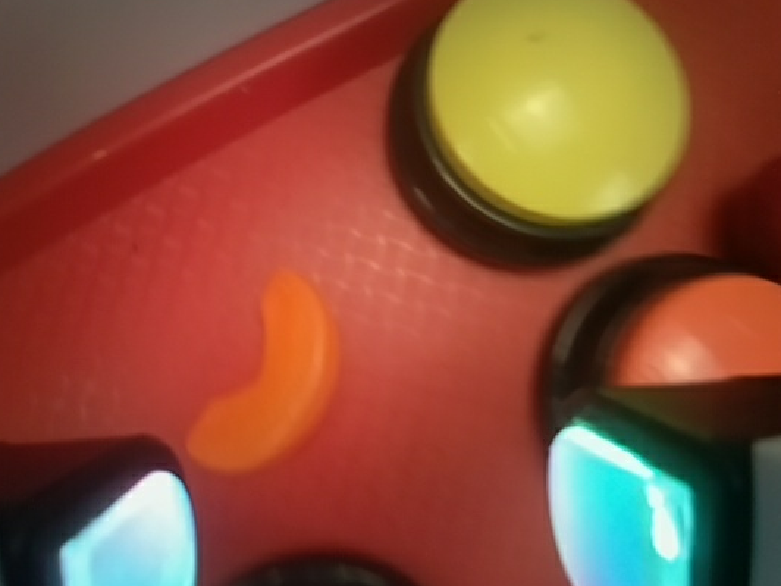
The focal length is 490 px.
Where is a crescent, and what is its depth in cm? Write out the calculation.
Location: (275, 382)
Edge pixels: (229, 474), (322, 300)
Apparent span = √((322 − 229)² + (474 − 300)²) = 197 px
Actual span ≈ 5.6 cm
Distance = focal length × actual span ÷ apparent span = 490 × 5.6 ÷ 197 = 13.9 cm
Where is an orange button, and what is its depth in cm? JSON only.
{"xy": [718, 332], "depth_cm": 11.8}
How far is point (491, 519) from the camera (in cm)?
14.5
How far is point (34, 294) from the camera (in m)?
0.142
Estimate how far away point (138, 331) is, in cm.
14.3
